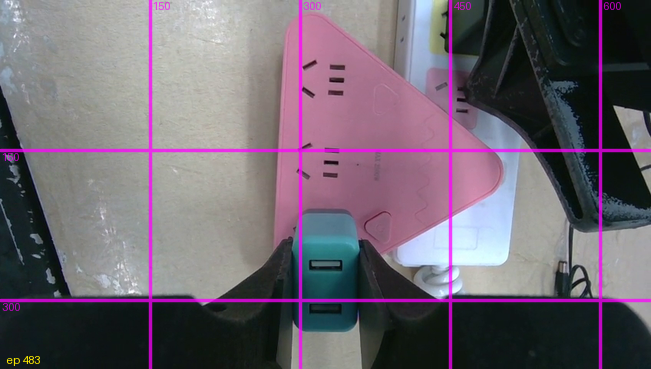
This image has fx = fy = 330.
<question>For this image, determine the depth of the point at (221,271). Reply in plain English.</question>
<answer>Maybe 7.9in.</answer>
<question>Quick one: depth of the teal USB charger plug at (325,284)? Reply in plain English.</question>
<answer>Close to 4.9in.</answer>
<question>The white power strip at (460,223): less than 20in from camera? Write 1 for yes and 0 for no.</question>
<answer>1</answer>
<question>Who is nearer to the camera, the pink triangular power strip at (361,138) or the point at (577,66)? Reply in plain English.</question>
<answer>The point at (577,66).</answer>
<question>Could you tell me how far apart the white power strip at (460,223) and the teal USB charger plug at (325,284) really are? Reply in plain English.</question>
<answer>5.0in</answer>
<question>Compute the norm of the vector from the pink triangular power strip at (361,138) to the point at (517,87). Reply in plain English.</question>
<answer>They're about 2.9in apart.</answer>
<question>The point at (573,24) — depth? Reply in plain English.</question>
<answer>Maybe 4.3in.</answer>
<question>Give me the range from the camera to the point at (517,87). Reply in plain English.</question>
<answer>The camera is 5.9in from the point at (517,87).</answer>
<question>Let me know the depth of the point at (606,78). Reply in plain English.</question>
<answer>4.4in, roughly.</answer>
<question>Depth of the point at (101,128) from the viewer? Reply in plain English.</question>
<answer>That's 6.8in.</answer>
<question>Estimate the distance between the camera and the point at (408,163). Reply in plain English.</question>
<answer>It's roughly 6.6in from the lens.</answer>
